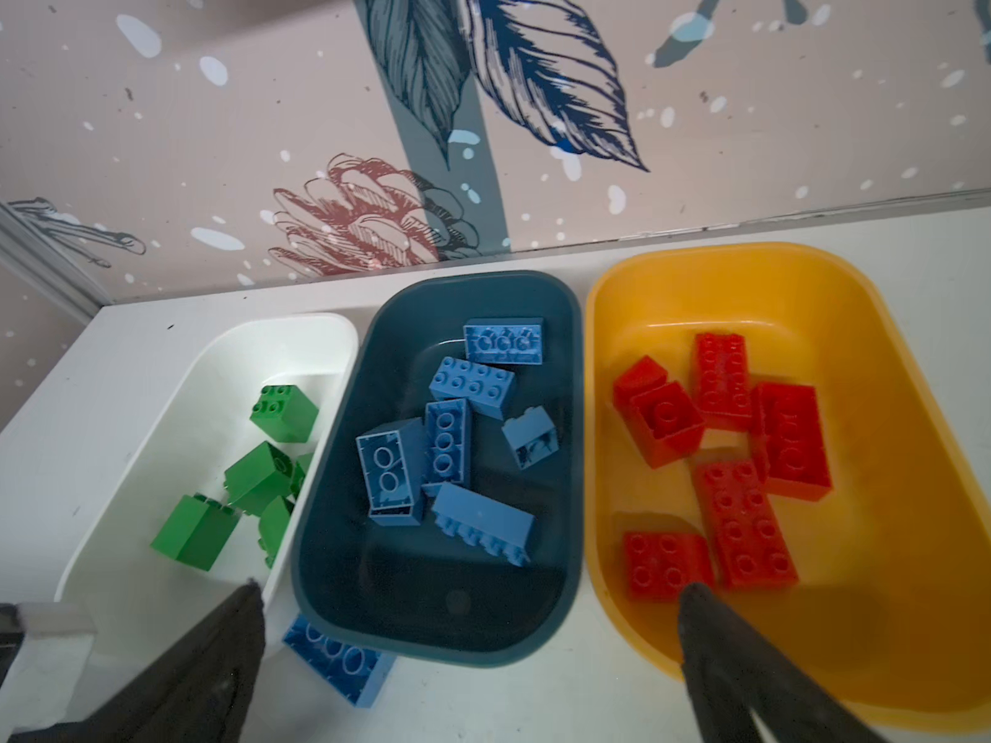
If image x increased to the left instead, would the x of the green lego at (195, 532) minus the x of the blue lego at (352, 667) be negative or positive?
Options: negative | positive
positive
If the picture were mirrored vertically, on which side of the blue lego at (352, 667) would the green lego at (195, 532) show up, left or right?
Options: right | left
left
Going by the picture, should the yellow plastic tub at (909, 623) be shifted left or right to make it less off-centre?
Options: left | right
left
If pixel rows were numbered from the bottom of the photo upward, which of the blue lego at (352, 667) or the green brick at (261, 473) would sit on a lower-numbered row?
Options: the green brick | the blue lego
the blue lego
